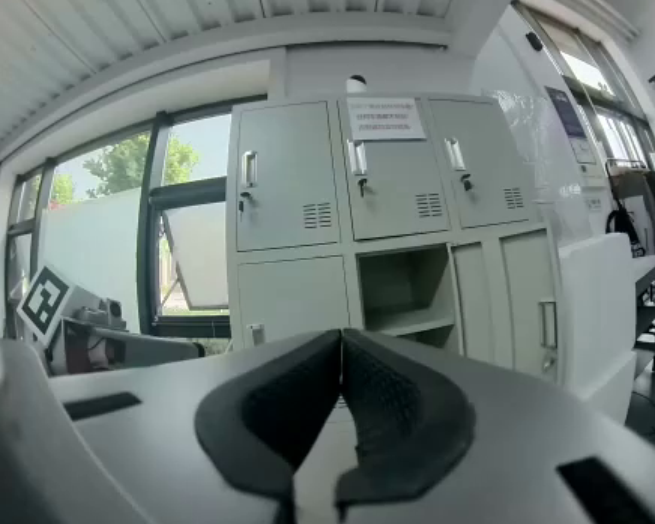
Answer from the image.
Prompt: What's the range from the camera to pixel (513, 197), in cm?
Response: 53.4 centimeters

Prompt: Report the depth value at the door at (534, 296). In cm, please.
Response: 35.4 centimeters

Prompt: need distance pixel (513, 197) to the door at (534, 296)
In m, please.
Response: 0.351 meters

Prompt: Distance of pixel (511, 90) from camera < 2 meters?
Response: yes

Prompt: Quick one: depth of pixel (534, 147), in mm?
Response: 610 millimeters

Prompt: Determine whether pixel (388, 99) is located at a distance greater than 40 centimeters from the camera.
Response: yes

